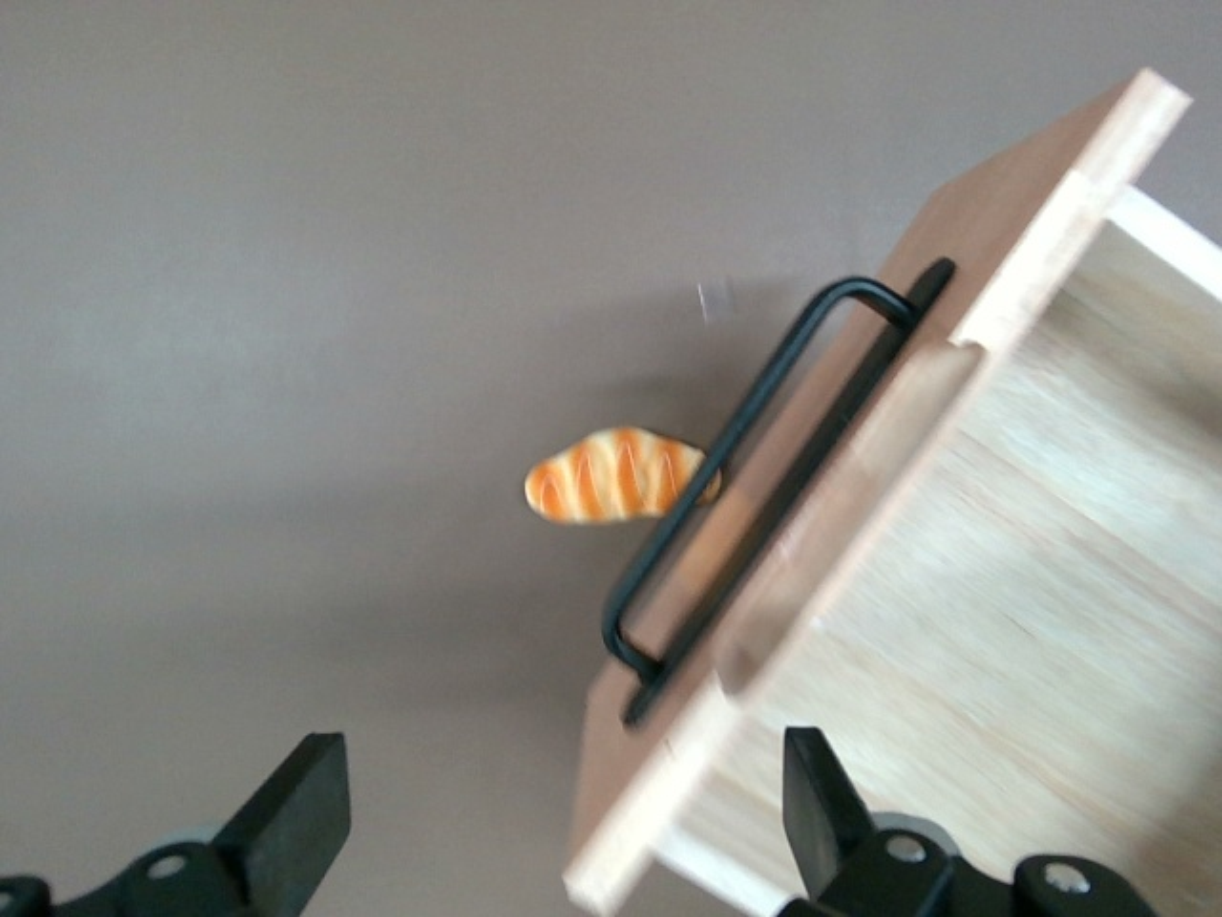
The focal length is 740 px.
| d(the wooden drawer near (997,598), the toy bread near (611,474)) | 25.4 cm |
